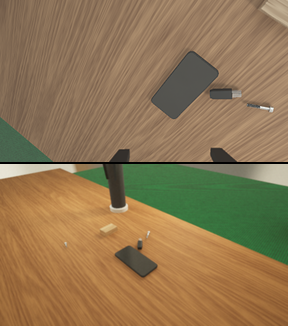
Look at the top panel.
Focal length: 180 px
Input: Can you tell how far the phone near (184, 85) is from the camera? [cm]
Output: 34.0 cm
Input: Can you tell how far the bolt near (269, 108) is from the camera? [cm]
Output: 29.2 cm
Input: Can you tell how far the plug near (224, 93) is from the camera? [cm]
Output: 30.8 cm
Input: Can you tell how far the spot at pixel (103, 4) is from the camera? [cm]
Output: 36.1 cm
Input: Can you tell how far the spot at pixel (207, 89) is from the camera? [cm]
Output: 33.4 cm
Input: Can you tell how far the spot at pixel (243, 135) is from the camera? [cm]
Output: 33.5 cm
